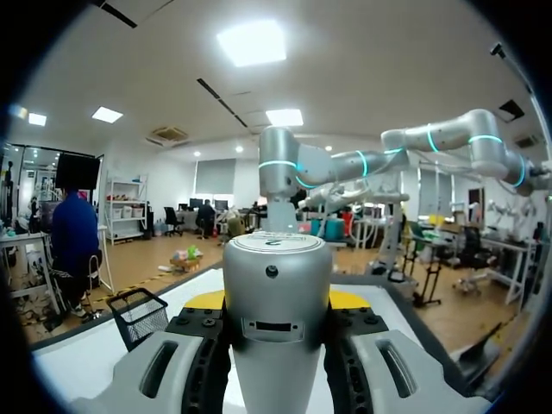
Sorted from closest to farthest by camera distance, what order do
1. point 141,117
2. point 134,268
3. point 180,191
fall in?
point 134,268, point 141,117, point 180,191

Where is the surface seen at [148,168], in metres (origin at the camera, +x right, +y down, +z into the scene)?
(-3.642, -1.247, 3.986)

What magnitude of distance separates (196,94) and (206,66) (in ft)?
2.255

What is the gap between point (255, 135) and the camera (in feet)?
12.858

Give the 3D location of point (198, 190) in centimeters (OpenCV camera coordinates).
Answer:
(-255.8, -73.6, 529.7)

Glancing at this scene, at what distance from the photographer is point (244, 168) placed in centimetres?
514.7

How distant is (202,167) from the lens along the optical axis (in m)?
5.265

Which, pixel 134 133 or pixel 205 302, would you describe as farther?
pixel 134 133

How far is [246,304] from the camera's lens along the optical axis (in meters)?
0.069

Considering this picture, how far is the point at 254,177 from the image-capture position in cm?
511.3

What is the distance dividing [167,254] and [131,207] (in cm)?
193.5

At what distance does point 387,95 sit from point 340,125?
1.361 metres

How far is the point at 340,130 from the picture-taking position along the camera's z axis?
11.115 ft

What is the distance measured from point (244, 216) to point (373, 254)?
3.323 metres

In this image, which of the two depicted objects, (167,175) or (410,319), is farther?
(167,175)

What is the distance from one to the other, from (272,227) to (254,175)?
485.3cm

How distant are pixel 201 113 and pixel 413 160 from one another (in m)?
5.129

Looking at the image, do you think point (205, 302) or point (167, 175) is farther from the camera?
point (167, 175)

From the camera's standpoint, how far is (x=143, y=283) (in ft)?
5.511

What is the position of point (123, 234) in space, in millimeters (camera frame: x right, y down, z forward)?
(-3878, 508, 3264)

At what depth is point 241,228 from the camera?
3642 mm

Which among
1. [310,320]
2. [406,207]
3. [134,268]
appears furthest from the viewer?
[406,207]

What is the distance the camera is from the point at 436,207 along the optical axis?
332.4 cm
